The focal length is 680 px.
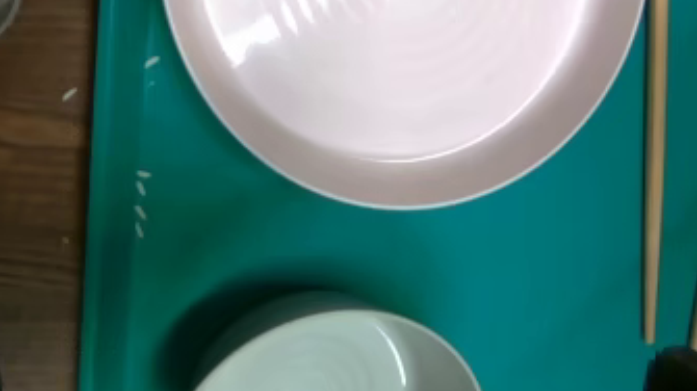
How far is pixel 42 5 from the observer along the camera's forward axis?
224mm

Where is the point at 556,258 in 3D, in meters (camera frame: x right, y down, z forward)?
(0.093, 0.028, 0.310)

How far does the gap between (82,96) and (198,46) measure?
0.047 meters

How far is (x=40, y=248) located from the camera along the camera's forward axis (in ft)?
0.810

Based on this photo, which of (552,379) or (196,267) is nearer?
(196,267)

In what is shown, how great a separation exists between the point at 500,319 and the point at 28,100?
0.215m

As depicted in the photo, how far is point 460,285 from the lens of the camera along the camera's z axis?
0.299m

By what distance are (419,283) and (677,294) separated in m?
0.135

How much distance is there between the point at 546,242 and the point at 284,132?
13.1cm

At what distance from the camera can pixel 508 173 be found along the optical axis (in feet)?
0.883

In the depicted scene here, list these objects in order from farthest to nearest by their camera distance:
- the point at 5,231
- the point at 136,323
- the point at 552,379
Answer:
1. the point at 552,379
2. the point at 136,323
3. the point at 5,231

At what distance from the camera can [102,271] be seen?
0.814ft

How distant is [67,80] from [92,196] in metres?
0.042

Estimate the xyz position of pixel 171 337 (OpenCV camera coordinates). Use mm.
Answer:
(-70, 55, 268)

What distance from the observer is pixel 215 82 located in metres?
0.232

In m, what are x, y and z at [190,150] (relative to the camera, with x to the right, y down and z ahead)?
(-0.059, -0.017, 0.250)

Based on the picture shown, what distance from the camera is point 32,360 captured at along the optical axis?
0.258m

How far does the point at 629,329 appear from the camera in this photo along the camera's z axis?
332 millimetres

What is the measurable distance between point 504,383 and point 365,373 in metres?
0.071

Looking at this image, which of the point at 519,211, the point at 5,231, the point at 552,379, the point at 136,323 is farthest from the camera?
the point at 552,379

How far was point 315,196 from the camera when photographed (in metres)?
0.269

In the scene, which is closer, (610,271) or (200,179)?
(200,179)

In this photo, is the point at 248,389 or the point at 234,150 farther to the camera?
the point at 248,389
